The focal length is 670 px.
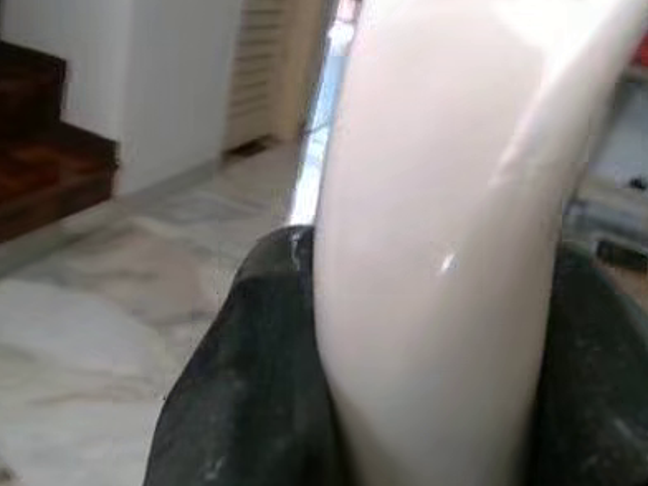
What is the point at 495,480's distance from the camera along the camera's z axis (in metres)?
0.061

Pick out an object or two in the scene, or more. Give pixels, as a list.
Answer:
- white dustpan handle [458,217]

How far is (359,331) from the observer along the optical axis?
5.8cm

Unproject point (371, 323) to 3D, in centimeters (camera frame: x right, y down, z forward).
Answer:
(0.4, 0.7, 5.7)

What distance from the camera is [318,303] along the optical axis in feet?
0.200

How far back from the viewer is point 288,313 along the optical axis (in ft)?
0.215

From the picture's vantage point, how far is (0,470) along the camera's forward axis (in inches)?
39.57

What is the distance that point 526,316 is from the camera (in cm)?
5.4

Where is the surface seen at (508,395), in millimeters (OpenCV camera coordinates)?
(16, 13, 57)

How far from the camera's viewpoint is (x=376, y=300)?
0.056 meters

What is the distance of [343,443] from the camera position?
2.41 inches
